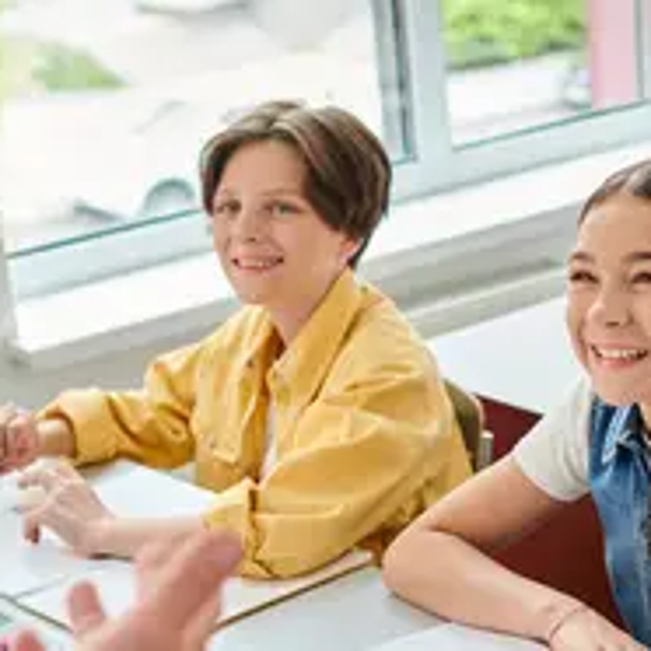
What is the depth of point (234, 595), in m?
2.062
